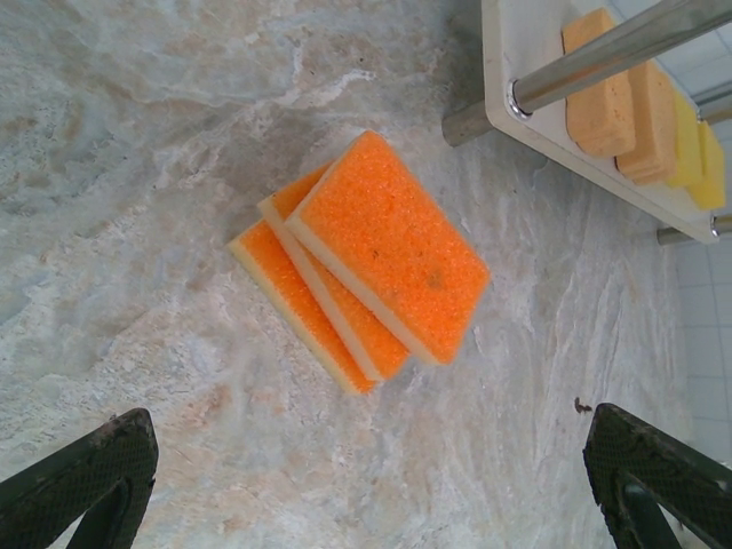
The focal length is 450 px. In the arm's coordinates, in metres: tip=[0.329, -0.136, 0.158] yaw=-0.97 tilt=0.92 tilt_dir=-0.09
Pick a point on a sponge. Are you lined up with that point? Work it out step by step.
Sponge: pixel (370, 222)
Spot straight below the gripper: (163, 393)
Error right in the picture ~ 0.072 m
Error up in the picture ~ 0.080 m
Picture right, in the arm's axes = (cos(yaw), sin(yaw)) = (cos(-0.97), sin(-0.97)) = (0.565, -0.825)
Picture up, in the arm's axes = (-sin(yaw), cos(yaw)) = (0.825, 0.565)
Move = error right * picture right + error up * picture up = 0.072 * (0.565, -0.825) + 0.080 * (0.825, 0.565) = (0.107, -0.014) m
Target = tip + move = (0.329, -0.136) + (0.107, -0.014) = (0.436, -0.150) m
Length of the move = sqrt(0.107**2 + (-0.014)**2) = 0.108 m
Lined up (within 0.02 m)? 0.108 >= 0.02, so no
